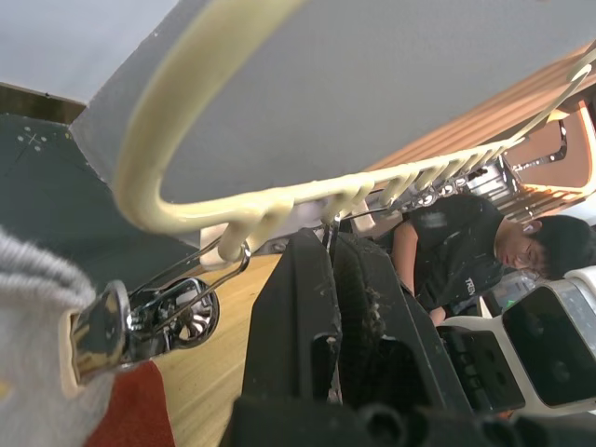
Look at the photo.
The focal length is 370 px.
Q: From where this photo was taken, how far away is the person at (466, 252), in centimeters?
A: around 115.3cm
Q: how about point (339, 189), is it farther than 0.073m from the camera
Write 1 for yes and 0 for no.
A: 1
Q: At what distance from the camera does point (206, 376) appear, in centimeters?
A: around 34.4cm
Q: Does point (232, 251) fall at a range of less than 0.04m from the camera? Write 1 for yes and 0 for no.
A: 0
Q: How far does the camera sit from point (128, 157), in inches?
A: around 2.8in
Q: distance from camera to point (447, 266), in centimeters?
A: around 117.3cm
